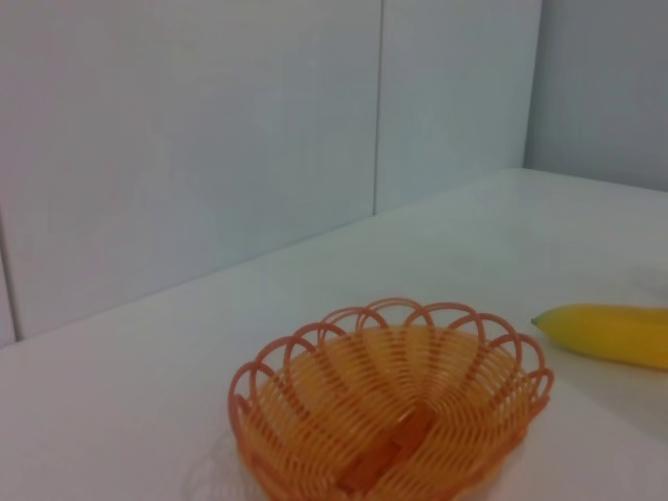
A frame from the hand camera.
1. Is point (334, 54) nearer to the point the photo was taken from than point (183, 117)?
nope
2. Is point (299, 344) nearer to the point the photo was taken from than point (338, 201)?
yep
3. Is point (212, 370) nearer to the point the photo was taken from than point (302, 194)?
yep
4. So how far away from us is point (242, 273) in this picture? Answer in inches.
about 21.4 inches
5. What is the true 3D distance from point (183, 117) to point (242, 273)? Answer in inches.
about 5.5 inches
